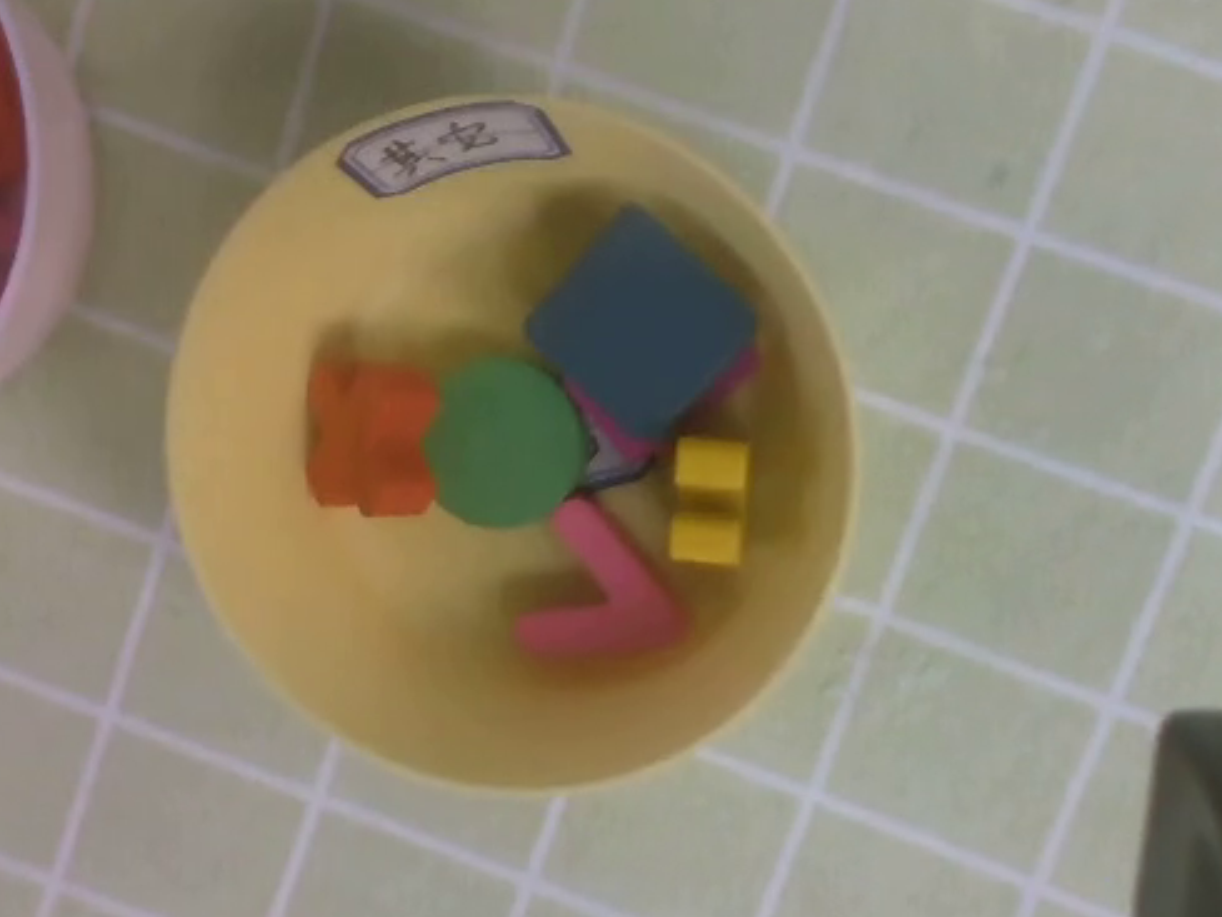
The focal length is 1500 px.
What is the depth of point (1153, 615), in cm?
30.1
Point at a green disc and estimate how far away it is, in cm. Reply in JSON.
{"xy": [508, 441], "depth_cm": 29.7}
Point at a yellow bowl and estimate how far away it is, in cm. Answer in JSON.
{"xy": [408, 253], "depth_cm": 30.6}
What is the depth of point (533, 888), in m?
0.323
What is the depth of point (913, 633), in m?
0.308
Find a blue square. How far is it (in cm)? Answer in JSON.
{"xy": [640, 323], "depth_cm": 28.1}
